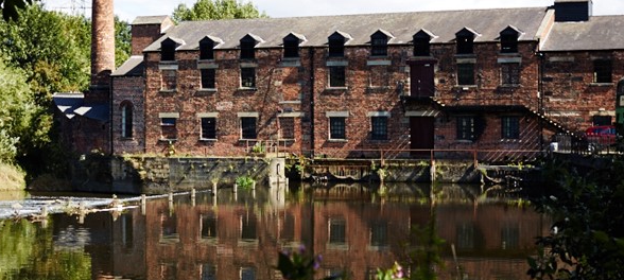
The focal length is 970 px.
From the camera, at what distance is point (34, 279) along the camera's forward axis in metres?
19.5

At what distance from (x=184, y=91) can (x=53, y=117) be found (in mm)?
7043

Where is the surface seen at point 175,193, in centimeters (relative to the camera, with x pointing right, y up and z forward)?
(-572, -225, 4045)

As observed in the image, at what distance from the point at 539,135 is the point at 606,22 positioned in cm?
665

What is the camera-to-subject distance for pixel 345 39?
1799 inches

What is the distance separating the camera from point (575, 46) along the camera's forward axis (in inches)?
1703

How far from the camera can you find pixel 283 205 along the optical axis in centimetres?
3409

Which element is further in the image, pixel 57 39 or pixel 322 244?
pixel 57 39

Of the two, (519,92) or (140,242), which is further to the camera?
(519,92)

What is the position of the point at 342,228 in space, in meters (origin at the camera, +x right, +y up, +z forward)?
(0.85, -2.50, 27.34)

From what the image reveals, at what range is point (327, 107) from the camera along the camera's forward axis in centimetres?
4579

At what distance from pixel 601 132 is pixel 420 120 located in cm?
809

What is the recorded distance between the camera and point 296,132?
4607 centimetres

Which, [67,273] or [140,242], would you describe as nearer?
[67,273]

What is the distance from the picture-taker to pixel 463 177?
42010 millimetres

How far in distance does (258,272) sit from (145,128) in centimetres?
2895

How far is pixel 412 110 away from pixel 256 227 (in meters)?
18.1

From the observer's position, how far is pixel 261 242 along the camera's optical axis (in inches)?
981

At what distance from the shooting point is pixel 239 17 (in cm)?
7617

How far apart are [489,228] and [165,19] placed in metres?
28.9

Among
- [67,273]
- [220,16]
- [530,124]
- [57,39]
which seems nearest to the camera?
[67,273]

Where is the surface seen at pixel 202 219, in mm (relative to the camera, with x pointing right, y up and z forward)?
(-3496, -2517, 30731)

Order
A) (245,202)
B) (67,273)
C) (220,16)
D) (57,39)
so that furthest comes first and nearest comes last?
(220,16)
(57,39)
(245,202)
(67,273)
